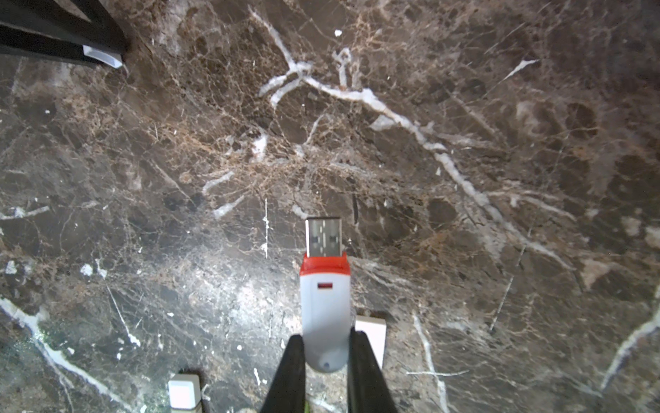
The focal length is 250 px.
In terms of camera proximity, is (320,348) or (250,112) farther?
(250,112)

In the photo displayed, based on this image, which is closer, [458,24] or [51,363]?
[458,24]

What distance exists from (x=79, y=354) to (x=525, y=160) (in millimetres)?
313

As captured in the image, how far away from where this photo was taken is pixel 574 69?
5.21 inches

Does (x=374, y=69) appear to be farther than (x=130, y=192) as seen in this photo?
No

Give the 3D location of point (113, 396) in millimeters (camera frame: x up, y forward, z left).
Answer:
(-125, 174, 153)

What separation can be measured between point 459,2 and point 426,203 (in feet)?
0.344

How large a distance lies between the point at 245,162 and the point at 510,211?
0.514 ft

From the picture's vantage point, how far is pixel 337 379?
0.155m

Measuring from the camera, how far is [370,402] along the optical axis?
2.47 inches

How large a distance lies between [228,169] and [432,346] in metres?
0.159

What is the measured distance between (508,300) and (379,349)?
7.8cm

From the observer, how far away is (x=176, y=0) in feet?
0.504

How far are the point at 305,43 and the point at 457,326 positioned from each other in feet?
0.588

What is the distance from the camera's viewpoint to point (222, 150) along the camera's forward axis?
0.155 meters

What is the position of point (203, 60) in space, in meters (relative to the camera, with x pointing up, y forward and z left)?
(0.085, 0.154, 0.079)

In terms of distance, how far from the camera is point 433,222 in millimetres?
144

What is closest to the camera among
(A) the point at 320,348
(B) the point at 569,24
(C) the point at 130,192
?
(A) the point at 320,348

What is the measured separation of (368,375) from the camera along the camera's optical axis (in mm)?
71

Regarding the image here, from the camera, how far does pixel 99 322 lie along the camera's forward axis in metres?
0.172

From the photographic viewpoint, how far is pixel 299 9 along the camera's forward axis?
5.75 inches

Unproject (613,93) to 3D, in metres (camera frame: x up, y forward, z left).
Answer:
(0.055, 0.131, -0.149)

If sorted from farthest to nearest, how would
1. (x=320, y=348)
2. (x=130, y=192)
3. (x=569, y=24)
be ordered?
1. (x=130, y=192)
2. (x=569, y=24)
3. (x=320, y=348)
